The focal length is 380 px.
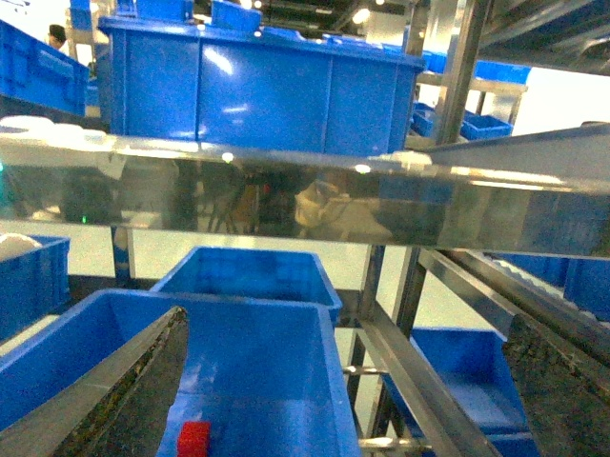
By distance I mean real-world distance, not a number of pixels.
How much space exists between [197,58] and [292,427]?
21.16 inches

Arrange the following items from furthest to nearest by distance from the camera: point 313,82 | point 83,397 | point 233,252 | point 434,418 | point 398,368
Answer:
point 233,252
point 398,368
point 434,418
point 313,82
point 83,397

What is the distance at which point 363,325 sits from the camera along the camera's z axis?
1.027 meters

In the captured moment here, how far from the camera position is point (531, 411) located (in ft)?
0.294

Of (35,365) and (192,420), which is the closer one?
(35,365)

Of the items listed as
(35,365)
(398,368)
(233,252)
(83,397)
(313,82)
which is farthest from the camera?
(233,252)

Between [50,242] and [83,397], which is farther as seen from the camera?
[50,242]

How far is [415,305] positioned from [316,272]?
0.313m

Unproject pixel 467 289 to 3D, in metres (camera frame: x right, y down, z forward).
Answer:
(0.288, 0.100, 0.719)

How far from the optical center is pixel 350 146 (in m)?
0.553

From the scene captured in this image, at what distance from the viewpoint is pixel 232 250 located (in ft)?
3.295

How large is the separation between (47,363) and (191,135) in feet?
1.104

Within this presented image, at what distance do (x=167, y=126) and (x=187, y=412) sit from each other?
423 millimetres

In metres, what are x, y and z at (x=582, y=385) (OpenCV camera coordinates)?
(0.053, 0.030, 0.076)

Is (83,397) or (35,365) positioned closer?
(83,397)

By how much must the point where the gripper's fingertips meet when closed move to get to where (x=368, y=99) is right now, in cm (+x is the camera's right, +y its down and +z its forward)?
(6.7, -21.9, 44.0)

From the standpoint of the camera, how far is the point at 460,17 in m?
0.792

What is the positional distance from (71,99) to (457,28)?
32.38 inches

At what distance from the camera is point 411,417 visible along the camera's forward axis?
75.5 cm

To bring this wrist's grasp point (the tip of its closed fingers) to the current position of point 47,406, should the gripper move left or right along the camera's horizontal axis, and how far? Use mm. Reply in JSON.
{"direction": "left", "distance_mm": 55}

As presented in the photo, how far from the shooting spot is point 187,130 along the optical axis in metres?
0.528

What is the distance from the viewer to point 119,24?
46.9 cm

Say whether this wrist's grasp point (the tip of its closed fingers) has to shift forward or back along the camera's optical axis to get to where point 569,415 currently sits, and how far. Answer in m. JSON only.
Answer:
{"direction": "back", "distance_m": 0.023}

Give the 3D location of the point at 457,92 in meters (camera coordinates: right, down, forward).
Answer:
(0.318, -0.324, 0.849)

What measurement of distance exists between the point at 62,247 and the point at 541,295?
3.403ft

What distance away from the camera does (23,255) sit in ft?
2.620

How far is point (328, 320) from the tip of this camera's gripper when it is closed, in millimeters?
461
